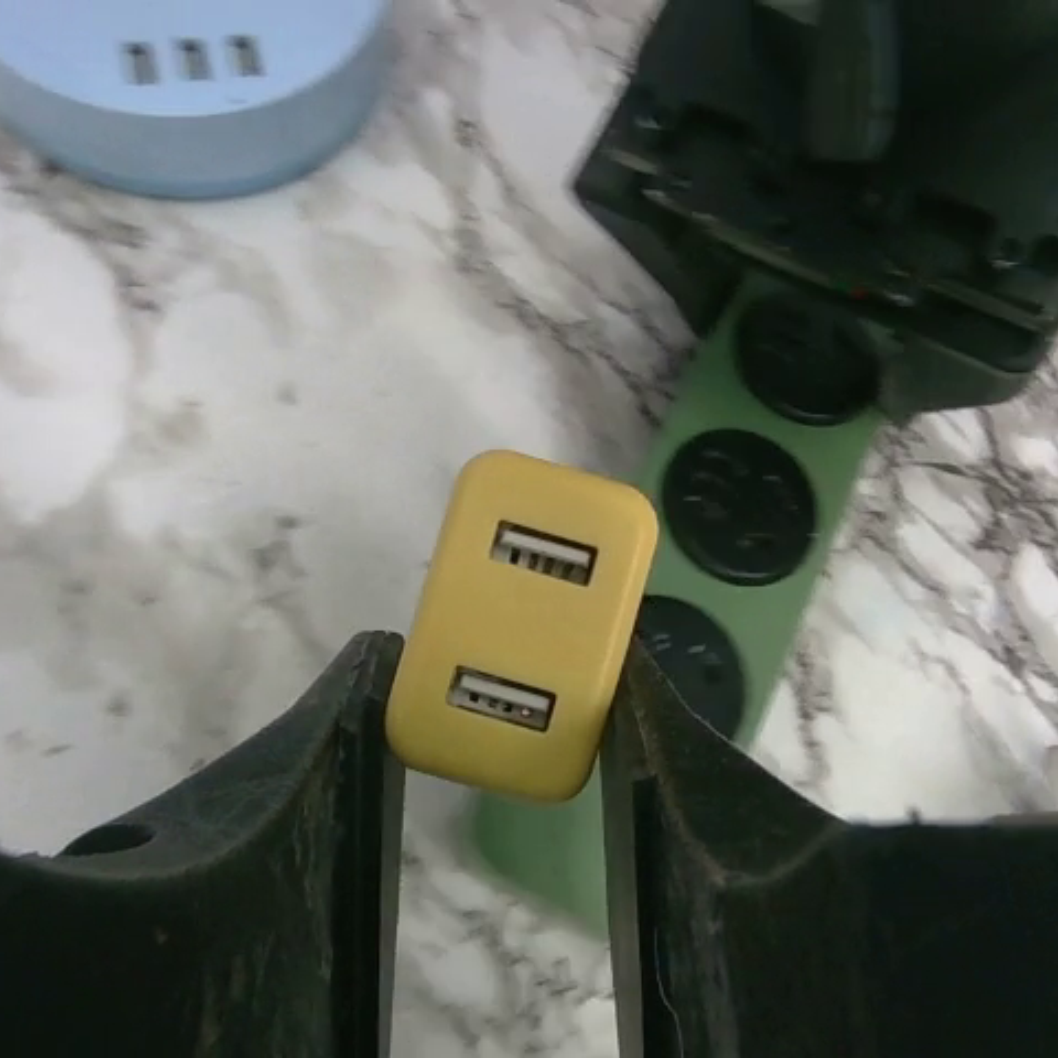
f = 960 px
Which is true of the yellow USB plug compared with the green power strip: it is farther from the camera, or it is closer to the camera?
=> closer
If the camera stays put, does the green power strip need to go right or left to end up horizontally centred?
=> left
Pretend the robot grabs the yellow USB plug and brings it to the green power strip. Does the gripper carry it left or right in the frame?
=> right
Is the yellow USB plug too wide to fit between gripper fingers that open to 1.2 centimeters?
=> yes
